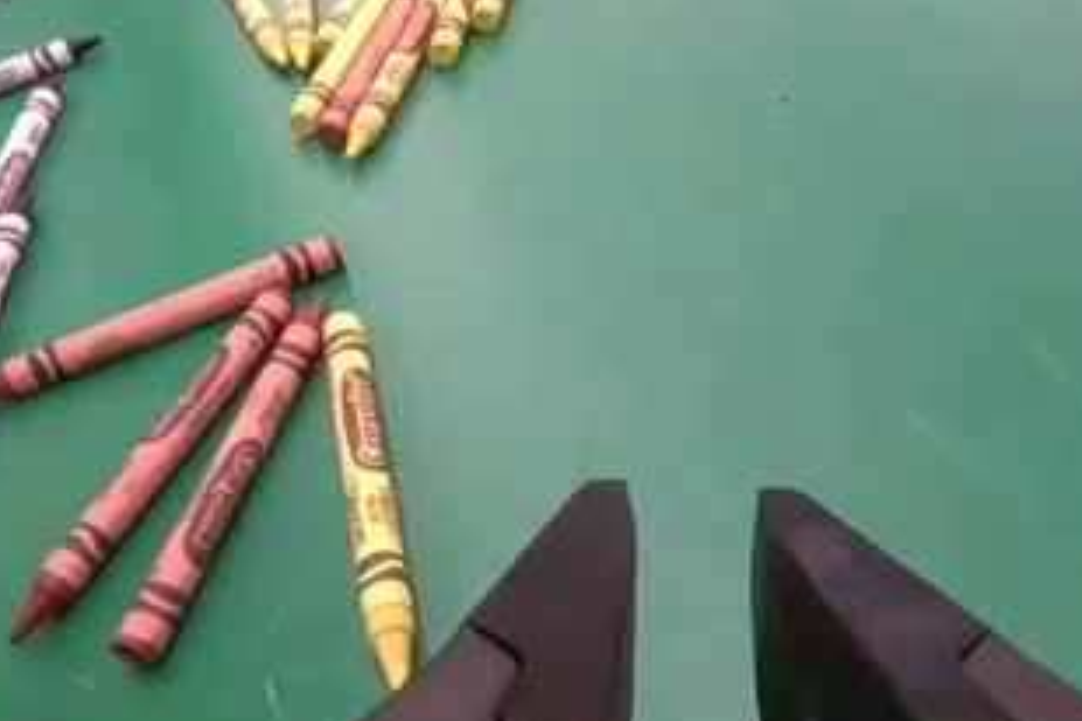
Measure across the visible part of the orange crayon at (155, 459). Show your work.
Physical span ~ 9.3 cm
Endpoints: (10, 641), (288, 294)
Span in pixels = sqrt((288 - 10)**2 + (641 - 294)**2) = 445 px
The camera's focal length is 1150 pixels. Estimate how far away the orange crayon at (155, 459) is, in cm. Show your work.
Depth = focal length * physical span / span in pixels = 1150 * 9.3 / 445 = 24.0 cm
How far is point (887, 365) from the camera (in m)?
0.24
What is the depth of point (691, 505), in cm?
22.1
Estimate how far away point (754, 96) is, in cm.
31.5
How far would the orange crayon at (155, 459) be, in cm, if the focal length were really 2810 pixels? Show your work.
Depth = focal length * physical span / span in pixels = 2810 * 9.3 / 445 = 58.7 cm
